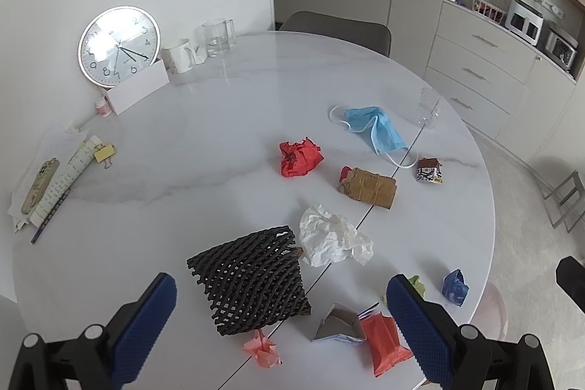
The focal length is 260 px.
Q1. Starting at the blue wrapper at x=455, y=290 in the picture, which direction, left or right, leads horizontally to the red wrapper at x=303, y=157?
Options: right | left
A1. left

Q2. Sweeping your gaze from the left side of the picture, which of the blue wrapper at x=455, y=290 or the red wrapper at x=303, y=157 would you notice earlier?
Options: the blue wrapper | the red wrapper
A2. the red wrapper

